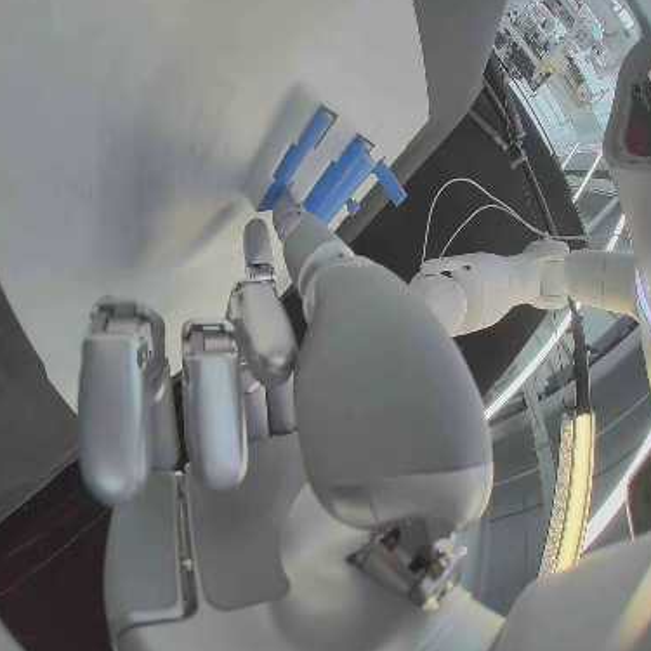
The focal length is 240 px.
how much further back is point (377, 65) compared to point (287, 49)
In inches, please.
1.6 inches.
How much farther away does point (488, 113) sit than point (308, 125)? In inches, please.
17.0 inches.
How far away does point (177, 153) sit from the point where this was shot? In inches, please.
2.4 inches.
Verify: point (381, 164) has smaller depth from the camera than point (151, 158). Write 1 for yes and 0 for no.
0
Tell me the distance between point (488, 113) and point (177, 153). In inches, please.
34.4 inches.
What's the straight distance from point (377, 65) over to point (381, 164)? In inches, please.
4.8 inches.
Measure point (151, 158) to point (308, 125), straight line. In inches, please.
2.5 inches.
